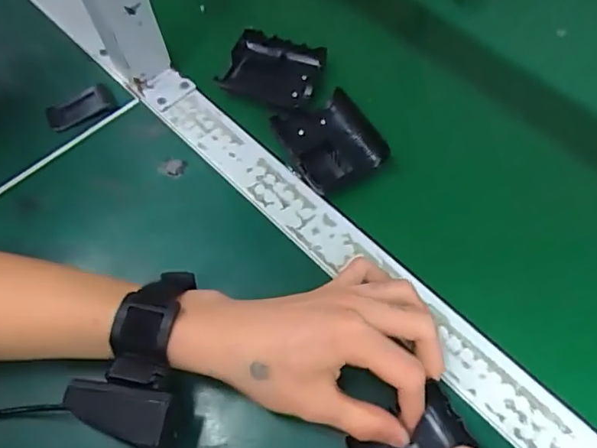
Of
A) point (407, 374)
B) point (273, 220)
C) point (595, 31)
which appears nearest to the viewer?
point (407, 374)

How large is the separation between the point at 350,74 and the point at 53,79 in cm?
47.1

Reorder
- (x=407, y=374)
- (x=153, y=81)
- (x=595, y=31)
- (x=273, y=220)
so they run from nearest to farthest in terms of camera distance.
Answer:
(x=407, y=374) → (x=273, y=220) → (x=153, y=81) → (x=595, y=31)

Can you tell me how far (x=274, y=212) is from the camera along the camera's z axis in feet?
1.33

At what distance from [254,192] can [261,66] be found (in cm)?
12.4

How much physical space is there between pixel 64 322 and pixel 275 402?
132 mm

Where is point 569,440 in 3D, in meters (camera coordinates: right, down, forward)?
(0.168, 0.134, 0.315)

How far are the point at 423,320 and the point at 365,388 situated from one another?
0.172 feet

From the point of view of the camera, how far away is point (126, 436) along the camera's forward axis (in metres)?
0.29

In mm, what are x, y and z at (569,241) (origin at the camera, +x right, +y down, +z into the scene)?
(240, 16, 450)

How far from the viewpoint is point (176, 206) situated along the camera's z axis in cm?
41.6

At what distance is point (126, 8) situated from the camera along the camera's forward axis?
406 millimetres

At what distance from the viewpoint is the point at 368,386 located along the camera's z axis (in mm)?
300

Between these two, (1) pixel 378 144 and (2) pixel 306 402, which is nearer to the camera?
(2) pixel 306 402

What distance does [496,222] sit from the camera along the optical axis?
45.6 cm

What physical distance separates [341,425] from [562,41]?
2.164 feet

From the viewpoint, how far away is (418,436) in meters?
0.30

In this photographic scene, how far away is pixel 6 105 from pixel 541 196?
459 millimetres

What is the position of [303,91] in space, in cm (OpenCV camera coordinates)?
(0.5, -11.3, 44.5)

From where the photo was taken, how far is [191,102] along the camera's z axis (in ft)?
1.51

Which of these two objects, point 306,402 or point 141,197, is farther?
point 141,197

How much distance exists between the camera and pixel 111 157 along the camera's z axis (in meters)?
0.44
